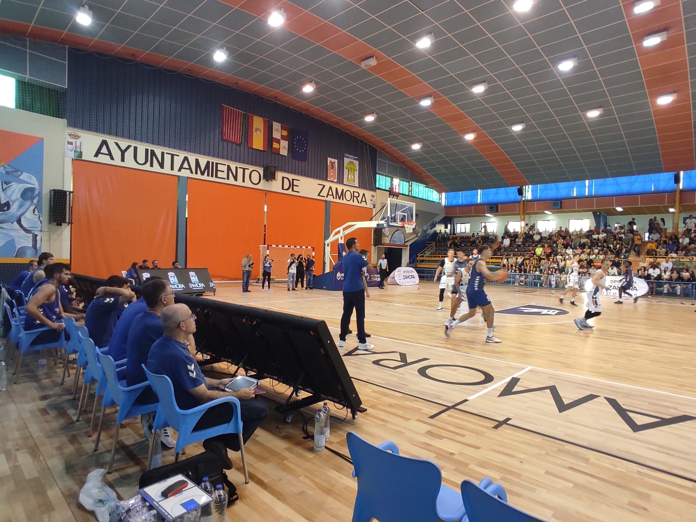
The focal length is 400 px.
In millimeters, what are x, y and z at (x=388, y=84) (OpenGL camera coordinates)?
(1587, 6969, -15680)

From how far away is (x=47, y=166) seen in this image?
505 inches

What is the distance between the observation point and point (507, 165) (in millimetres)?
24109

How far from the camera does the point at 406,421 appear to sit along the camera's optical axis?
3805 millimetres

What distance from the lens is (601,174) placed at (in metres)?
24.0

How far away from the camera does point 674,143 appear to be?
18969 millimetres

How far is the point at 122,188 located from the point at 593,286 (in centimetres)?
1535

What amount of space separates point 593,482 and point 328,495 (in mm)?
1890

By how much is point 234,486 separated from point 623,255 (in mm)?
25753

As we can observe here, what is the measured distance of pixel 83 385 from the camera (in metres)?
3.76

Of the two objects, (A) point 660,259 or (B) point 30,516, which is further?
(A) point 660,259

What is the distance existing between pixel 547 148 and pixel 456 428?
20977mm

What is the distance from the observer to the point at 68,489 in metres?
2.61

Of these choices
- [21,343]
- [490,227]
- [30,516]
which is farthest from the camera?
[490,227]

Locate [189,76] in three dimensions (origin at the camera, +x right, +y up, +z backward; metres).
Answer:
(-6.40, 7.46, -16.09)

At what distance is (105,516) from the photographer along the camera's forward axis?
232 centimetres

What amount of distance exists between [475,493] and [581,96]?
1785 centimetres

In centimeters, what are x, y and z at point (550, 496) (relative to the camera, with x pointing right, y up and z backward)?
(134, -156, -264)

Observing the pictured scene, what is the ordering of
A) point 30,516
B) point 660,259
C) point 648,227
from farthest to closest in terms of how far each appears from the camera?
point 648,227 > point 660,259 > point 30,516

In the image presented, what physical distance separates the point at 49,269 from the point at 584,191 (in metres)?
28.6

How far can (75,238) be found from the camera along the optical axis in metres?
13.5

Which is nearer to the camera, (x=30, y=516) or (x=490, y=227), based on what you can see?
(x=30, y=516)

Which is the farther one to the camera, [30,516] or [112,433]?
[112,433]
